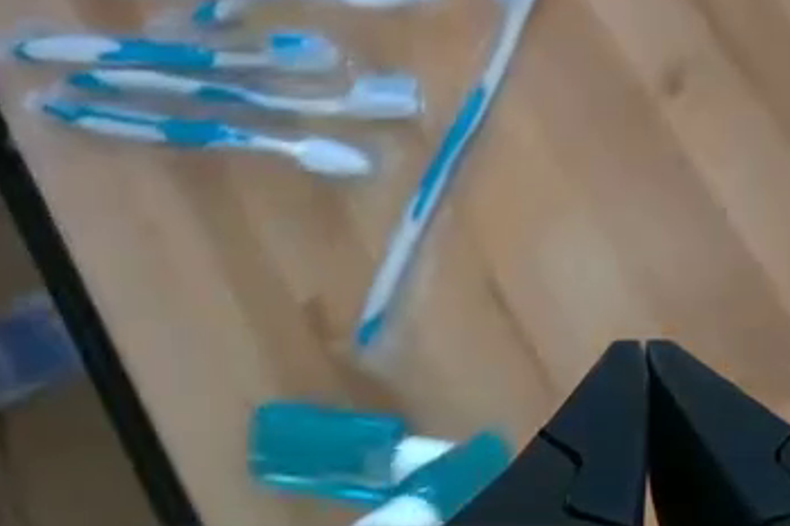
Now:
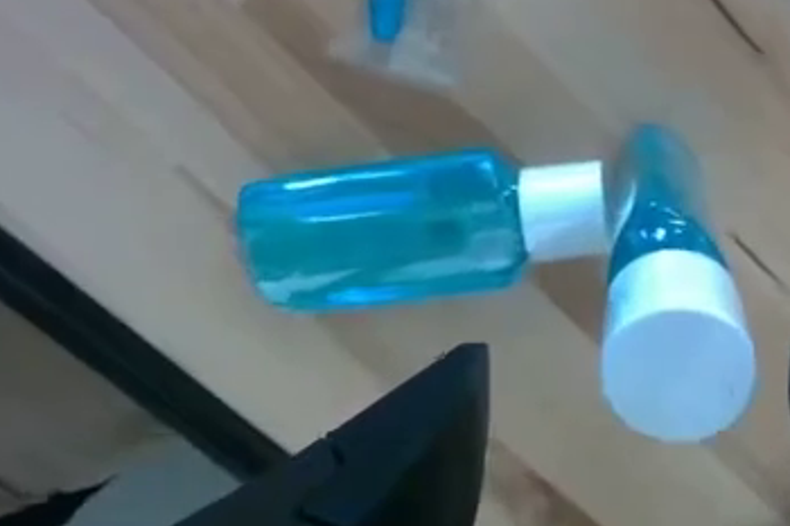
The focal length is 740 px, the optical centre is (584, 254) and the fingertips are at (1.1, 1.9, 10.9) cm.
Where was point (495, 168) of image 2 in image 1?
[392, 435]
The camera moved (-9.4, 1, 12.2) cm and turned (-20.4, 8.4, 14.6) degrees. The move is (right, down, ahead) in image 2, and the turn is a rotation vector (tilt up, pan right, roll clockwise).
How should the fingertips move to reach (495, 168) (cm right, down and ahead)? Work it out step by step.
In image 1: (392, 435)
Lens distortion: small
Corrected for the turn = (392, 435) rotated by (20.4, -8.4, -14.6) degrees = (300, 229)
Shift in x = 300 - 495 = -195 px
Pixels from centre = 300 - 584 = -284 px
Depth = (focal length * move right - pixels from centre * move ahead) / shift = (740 * (-9.4) - (-284) * 12.2) / (-195) = (-6956 - (-3464.8)) / (-195) = -3491.2 / (-195) = 17.9 cm
Right of the camera = (x - centre x) * depth / focal length = (495 - 584) * 17.9 / 740 = -2.2 cm
Down from the camera = (y - centre y) * depth / focal length = (168 - 254) * 17.9 / 740 = -2.1 cm
From the fingertips = (right, down, depth) - fingertips = (-2.2, -2.1, 17.9) - (1.1, 1.9, 10.9) = (-3.3, -4.0, 7.0) cm
Between the fingers? no
